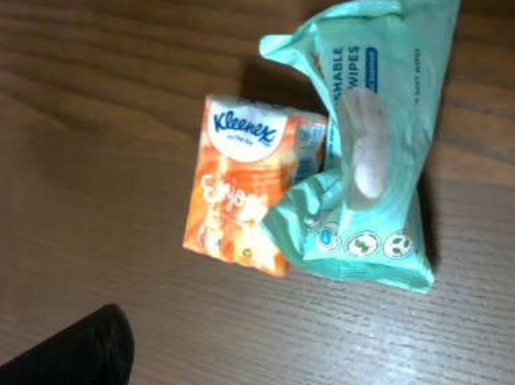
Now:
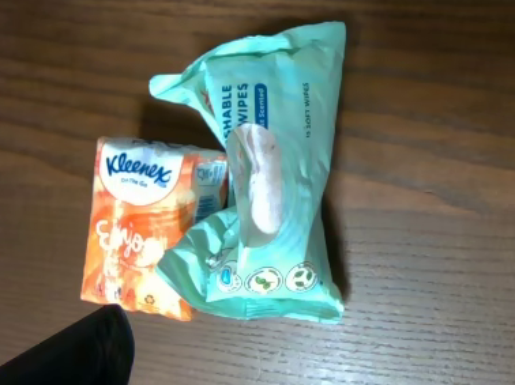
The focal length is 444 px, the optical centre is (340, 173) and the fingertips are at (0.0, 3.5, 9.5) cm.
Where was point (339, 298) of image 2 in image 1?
[430, 269]
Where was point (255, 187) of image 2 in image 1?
[360, 151]
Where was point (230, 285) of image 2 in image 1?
[330, 245]
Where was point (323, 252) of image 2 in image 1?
[418, 221]
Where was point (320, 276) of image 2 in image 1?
[416, 245]
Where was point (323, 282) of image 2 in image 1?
[418, 251]
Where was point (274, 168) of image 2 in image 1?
[380, 133]
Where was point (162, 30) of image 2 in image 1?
out of view
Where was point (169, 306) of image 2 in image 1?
[265, 261]
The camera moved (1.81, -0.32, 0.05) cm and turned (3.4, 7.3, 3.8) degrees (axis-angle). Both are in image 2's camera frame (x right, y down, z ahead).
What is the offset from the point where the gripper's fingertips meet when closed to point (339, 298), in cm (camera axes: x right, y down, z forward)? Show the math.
In image 1: (430, 269)
Lens distortion: small
Without the rotation = (430, 269) rotated by (-3.4, -7.3, -3.8) degrees = (380, 291)
Disparity in x = 380 - 339 = 41 px
Pixels from centre = 380 - 340 = 40 px
Depth = (focal length * move right - pixels from centre * move ahead) / disparity = (444 * 1.81 - 40 * 0.05) / 41 = (803.64 - 2) / 41 = 801.64 / 41 = 19.6 cm
Right of the camera = (x - centre x) * depth / focal length = (339 - 340) * 19.6 / 444 = 0.0 cm
Down from the camera = (y - centre y) * depth / focal length = (298 - 173) * 19.6 / 444 = 5.5 cm
From the fingertips = (right, down, depth) - fingertips = (0.0, 5.5, 19.6) - (0.0, 3.5, 9.5) = (0.0, 2.0, 10.1) cm
Between the fingers? no
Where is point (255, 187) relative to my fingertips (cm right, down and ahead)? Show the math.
In image 1: (360, 151)
Lens distortion: small
Without the rotation = (360, 151) rotated by (-3.4, -7.3, -3.8) degrees = (303, 178)
Disparity in x = 303 - 255 = 48 px
Pixels from centre = 303 - 340 = -37 px
Depth = (focal length * move right - pixels from centre * move ahead) / disparity = (444 * 1.81 - (-37) * 0.05) / 48 = (803.64 - (-1.85)) / 48 = 805.49 / 48 = 16.8 cm
Right of the camera = (x - centre x) * depth / focal length = (255 - 340) * 16.8 / 444 = -3.2 cm
Down from the camera = (y - centre y) * depth / focal length = (187 - 173) * 16.8 / 444 = 0.5 cm
From the fingertips = (right, down, depth) - fingertips = (-3.2, 0.5, 16.8) - (0.0, 3.5, 9.5) = (-3.2, -3.0, 7.3) cm
Between the fingers? no
